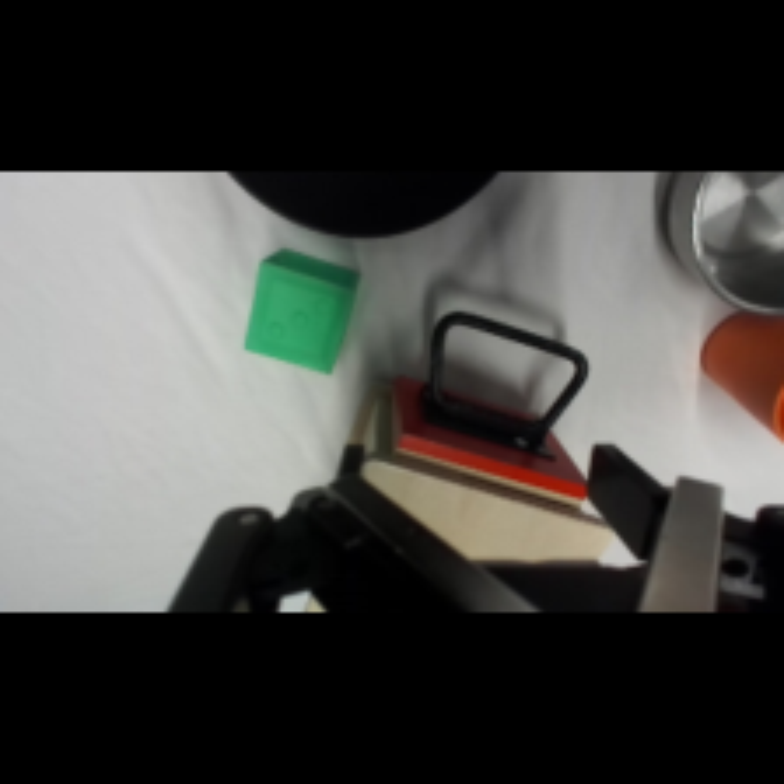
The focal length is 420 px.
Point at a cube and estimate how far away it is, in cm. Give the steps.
Pixel: (302, 313)
Edges: (258, 297), (348, 324)
Apparent span = √((348 - 258)² + (324 - 297)²) = 94 px
Actual span ≈ 5.5 cm
Distance from the camera = focal length × actual span / apparent span = 420 × 5.5 / 94 = 24.6 cm
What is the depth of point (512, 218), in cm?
27.7
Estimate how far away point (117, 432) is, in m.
0.339
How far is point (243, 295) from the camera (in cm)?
29.6
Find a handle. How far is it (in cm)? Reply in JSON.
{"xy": [505, 372], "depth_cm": 32.0}
